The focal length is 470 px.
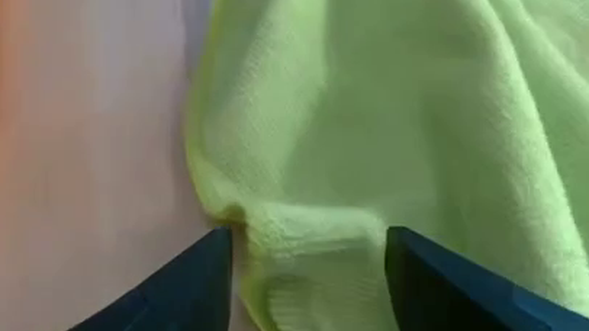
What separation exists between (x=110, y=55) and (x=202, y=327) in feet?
0.41

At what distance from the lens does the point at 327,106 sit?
5.99 inches

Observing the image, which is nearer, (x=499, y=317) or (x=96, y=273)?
(x=499, y=317)

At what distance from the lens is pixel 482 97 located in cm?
12.6

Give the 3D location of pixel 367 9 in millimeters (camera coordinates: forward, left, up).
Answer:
(158, -24, 52)

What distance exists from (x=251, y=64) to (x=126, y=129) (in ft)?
0.15

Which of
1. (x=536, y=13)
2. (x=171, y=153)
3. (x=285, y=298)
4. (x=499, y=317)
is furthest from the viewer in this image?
(x=536, y=13)

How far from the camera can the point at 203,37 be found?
0.17 m

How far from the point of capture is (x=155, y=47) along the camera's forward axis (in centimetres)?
17.0

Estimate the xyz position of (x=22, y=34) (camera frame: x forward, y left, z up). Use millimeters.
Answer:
(172, 103, 50)

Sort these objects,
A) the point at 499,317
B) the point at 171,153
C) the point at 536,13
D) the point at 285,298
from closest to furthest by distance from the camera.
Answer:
the point at 499,317
the point at 285,298
the point at 171,153
the point at 536,13

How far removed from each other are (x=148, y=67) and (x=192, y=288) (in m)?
0.11

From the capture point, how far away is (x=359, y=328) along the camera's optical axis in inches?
4.74

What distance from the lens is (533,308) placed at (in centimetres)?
6.9

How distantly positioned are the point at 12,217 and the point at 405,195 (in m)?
0.12

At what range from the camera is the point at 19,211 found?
13.8cm

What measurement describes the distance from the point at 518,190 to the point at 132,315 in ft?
0.30

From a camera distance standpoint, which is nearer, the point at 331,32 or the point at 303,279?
the point at 303,279

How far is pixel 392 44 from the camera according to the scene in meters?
0.15

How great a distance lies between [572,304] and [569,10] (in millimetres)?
124

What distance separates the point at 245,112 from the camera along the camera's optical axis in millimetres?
142

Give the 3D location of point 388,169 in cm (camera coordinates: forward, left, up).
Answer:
(13.8, -2.7, -0.1)

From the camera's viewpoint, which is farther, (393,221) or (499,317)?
(393,221)
